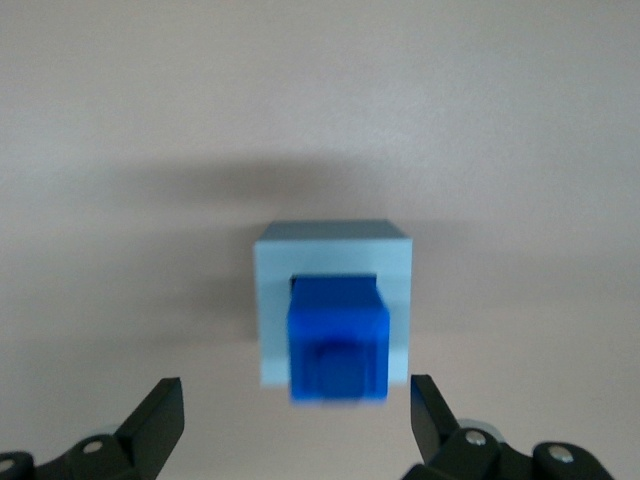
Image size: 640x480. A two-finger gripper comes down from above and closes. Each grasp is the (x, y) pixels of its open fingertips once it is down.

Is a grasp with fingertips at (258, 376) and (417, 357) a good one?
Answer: Yes

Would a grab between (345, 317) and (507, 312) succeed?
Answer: No

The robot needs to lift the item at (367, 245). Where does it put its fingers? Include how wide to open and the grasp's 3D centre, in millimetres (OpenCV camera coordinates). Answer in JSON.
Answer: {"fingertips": [[250, 363], [422, 342]], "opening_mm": 88, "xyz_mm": [6, 57, 195]}

